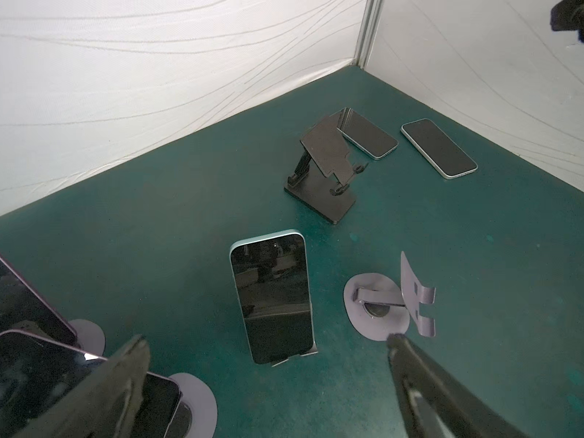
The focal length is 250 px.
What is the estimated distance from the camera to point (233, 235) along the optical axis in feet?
1.297

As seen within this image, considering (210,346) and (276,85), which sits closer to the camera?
(210,346)

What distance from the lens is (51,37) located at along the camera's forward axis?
0.296m

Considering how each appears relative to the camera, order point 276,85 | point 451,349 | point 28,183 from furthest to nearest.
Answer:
point 276,85, point 28,183, point 451,349

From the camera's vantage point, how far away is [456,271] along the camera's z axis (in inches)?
15.16

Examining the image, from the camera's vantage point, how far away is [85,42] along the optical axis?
32.2 centimetres

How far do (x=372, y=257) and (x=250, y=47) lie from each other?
0.453 m

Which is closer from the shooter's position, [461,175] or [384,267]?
[384,267]

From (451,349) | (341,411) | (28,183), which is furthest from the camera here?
(28,183)

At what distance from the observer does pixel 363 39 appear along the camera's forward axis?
0.683 m

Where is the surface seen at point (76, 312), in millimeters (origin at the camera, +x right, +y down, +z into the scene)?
(-301, 122, 316)

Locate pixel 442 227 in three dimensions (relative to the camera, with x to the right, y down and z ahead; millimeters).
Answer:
(238, 12, 424)

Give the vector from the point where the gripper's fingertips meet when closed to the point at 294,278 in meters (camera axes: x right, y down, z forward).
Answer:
(0.011, 0.006, 0.147)

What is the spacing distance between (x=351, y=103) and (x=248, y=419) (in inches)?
23.63

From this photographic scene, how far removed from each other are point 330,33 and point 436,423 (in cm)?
72.1

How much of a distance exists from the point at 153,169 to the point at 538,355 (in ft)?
2.075

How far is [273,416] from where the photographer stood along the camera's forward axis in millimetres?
279

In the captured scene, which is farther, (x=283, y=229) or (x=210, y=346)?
(x=283, y=229)

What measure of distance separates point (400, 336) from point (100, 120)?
531 millimetres

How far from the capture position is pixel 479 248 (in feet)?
1.338

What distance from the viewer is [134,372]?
0.082m

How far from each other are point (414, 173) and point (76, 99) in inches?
23.71

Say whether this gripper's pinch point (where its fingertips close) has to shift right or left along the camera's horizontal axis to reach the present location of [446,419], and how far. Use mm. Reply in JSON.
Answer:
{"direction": "right", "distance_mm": 52}

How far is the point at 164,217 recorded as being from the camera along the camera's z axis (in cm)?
40.5

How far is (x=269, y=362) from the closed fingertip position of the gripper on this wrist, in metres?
0.211

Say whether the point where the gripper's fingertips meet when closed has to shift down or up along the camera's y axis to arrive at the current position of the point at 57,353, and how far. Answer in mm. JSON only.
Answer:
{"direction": "down", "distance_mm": 49}

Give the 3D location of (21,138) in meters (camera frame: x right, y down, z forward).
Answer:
(-0.432, -0.119, 0.344)
